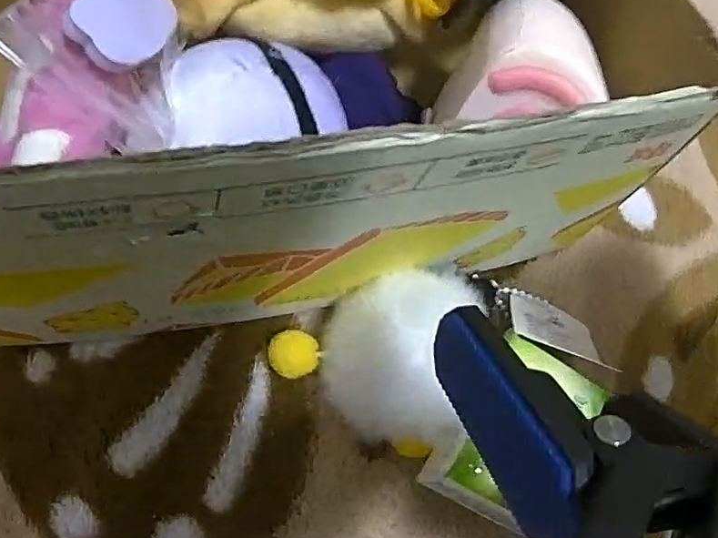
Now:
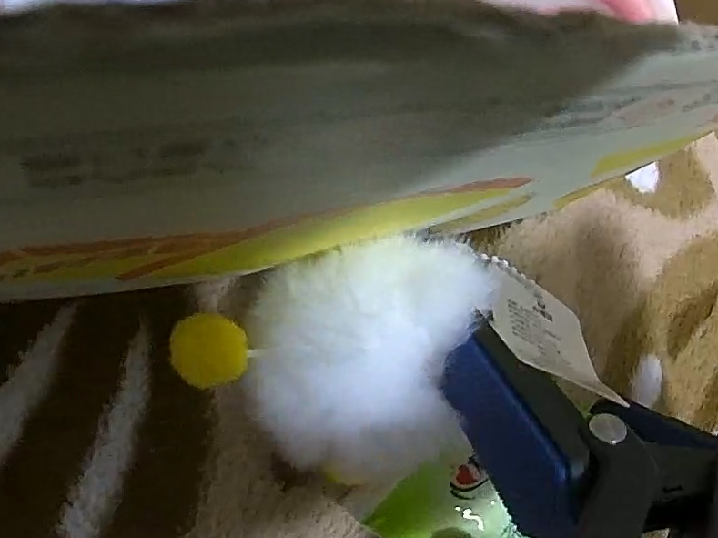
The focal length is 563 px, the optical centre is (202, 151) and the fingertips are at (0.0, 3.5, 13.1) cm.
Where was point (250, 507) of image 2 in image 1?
[345, 475]
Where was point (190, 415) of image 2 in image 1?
[298, 407]
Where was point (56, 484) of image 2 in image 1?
[203, 463]
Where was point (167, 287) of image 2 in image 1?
[279, 318]
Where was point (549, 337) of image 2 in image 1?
[563, 343]
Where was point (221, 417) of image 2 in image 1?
[320, 408]
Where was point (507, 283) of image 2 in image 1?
[522, 303]
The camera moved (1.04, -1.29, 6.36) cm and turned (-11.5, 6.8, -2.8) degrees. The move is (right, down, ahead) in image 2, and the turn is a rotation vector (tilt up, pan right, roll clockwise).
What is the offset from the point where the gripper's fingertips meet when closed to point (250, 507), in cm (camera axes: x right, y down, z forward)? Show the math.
Match in image 1: (345, 475)
Lens distortion: significant, but it mostly cancels in the depth
Without the rotation = (345, 475) rotated by (11.5, -6.8, 2.8) degrees = (255, 338)
Parallax in y = 338 - 507 = -169 px
Pixels from centre = 338 - 151 = 187 px
Depth = (focal length * move down - pixels from centre * move ahead) / parallax = (563 * (-1.29) - 187 * 6.36) / (-169) = (-726.27 - 1189.32) / (-169) = -1915.59 / (-169) = 11.3 cm
Right of the camera ≈ 1.2 cm
Down from the camera ≈ 8.4 cm
From the fingertips = (right, down, depth) - fingertips = (1.2, 8.4, 11.3) - (0.0, 3.5, 13.1) = (1.2, 4.9, -1.8) cm
Between the fingers? no
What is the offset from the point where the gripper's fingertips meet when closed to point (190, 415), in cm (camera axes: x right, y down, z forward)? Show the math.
Match in image 1: (298, 407)
Lens distortion: significant, but it mostly cancels in the depth
Without the rotation = (298, 407) rotated by (11.5, -6.8, 2.8) degrees = (217, 281)
Parallax in y = 281 - 415 = -134 px
Pixels from centre = 281 - 151 = 130 px
Depth = (focal length * move down - pixels from centre * move ahead) / parallax = (563 * (-1.29) - 130 * 6.36) / (-134) = (-726.27 - 826.8) / (-134) = -1553.07 / (-134) = 11.6 cm
Right of the camera ≈ -0.3 cm
Down from the camera ≈ 5.9 cm
From the fingertips = (right, down, depth) - fingertips = (-0.3, 5.9, 11.6) - (0.0, 3.5, 13.1) = (-0.3, 2.4, -1.5) cm
Between the fingers? no
